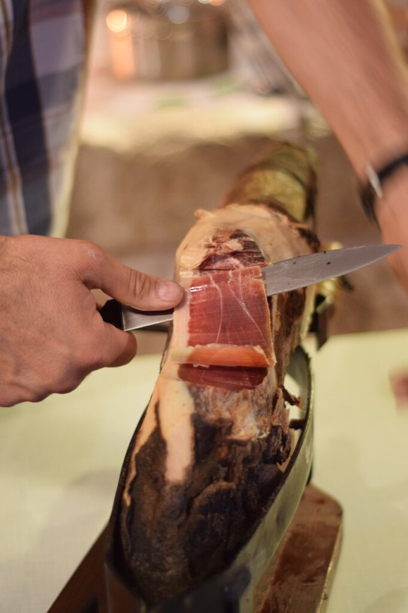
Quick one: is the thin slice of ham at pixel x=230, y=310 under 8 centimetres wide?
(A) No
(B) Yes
B
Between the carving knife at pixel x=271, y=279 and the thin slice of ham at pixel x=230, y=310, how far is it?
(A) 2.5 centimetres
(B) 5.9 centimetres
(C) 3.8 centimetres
C
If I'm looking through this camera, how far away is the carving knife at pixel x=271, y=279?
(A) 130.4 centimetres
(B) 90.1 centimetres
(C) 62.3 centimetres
C
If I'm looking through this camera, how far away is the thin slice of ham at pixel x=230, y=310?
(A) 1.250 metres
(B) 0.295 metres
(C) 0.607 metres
C
